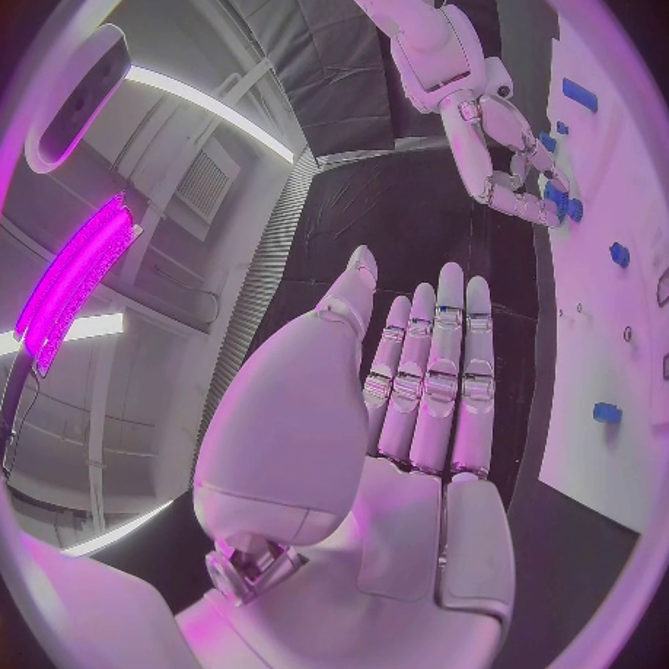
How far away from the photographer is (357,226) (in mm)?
988

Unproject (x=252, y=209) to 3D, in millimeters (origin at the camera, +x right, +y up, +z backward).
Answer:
(-798, 986, -1702)

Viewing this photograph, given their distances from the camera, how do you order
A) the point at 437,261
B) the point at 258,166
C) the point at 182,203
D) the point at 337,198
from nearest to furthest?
the point at 437,261 → the point at 337,198 → the point at 182,203 → the point at 258,166

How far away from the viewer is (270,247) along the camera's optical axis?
1.405 meters

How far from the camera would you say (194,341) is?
1620 millimetres

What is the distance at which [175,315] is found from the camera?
1565 mm

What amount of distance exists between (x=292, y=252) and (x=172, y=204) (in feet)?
4.666

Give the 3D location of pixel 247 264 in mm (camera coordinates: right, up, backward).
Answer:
(-734, 474, -1533)

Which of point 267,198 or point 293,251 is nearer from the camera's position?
point 293,251

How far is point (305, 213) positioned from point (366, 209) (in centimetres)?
46.6

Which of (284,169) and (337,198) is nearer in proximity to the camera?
(337,198)

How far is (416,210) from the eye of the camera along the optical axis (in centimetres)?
84.6

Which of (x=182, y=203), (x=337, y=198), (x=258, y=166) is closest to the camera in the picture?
(x=337, y=198)

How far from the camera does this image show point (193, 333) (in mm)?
1593

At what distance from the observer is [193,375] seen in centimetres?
152.5

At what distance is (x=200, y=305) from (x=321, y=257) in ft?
4.657

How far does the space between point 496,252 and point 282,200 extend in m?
1.562

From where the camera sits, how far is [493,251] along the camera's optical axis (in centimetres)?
63.0

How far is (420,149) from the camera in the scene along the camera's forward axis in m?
0.940

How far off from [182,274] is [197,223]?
0.443m

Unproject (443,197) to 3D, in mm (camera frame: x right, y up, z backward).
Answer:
(528, 538, -791)

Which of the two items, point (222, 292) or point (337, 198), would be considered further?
point (222, 292)

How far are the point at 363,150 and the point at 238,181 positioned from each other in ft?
4.841
